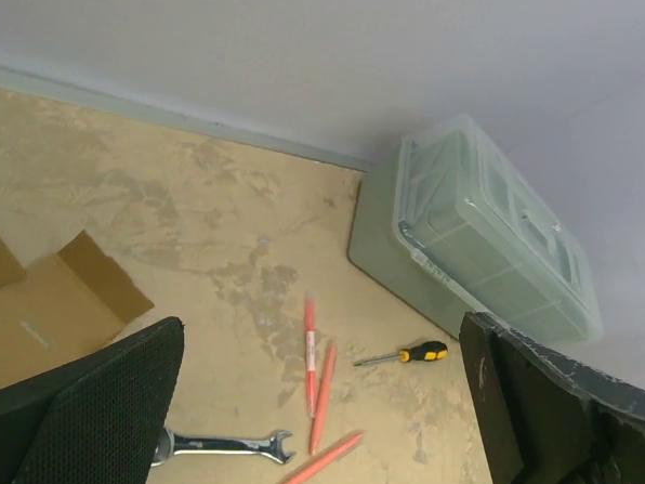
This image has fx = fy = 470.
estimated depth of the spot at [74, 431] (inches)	4
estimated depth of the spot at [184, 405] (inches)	18
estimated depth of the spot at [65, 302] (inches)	16
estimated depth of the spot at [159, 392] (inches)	5
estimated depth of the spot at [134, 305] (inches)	16
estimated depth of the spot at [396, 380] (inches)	26
